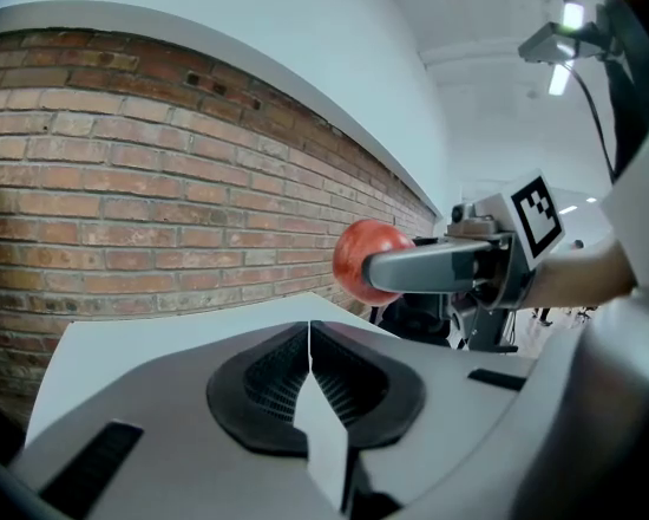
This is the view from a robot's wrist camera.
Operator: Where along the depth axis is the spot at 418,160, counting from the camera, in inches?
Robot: 43.2 inches
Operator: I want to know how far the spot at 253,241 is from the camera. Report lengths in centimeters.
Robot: 51.5 centimeters
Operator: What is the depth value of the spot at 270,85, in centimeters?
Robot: 38.7 centimeters
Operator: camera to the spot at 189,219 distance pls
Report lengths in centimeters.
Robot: 36.5 centimeters
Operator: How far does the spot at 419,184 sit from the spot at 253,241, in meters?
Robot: 1.260 meters
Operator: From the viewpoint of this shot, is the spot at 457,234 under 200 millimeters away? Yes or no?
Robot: Yes
